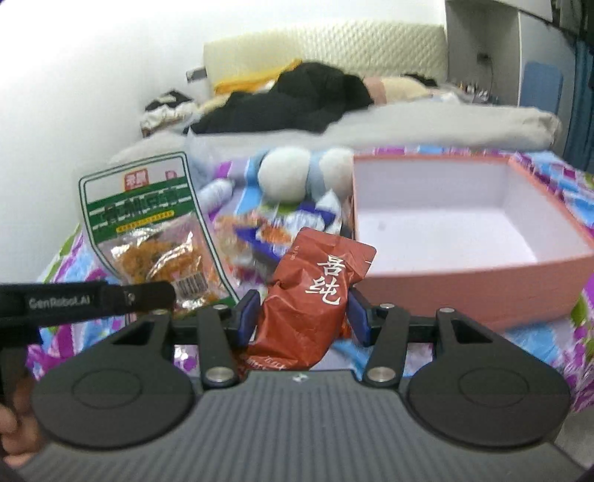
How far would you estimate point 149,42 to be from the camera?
161.4cm

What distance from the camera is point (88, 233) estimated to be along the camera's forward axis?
15.7 centimetres

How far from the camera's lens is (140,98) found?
163.4 cm

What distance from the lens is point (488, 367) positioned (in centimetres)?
4.9

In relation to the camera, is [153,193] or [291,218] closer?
[153,193]

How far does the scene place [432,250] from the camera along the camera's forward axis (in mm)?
425

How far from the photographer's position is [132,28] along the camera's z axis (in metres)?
1.359

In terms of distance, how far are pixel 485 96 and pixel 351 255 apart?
2284mm

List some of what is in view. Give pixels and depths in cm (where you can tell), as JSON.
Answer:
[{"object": "open pink box", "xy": [483, 274], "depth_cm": 22.2}, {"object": "crumpled red packet", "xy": [316, 293]}]

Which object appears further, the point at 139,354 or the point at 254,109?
the point at 254,109

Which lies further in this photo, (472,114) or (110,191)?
(472,114)

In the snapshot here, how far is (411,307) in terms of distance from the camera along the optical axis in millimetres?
259

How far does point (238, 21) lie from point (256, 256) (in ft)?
6.708

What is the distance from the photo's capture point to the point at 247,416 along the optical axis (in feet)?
0.142

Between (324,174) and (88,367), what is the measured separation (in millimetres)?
516

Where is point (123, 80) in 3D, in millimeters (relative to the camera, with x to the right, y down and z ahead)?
(-1229, -1027, 1401)

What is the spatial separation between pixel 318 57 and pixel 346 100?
1044mm

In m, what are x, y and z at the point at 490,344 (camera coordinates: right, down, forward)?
(0.052, 0.032, 0.058)
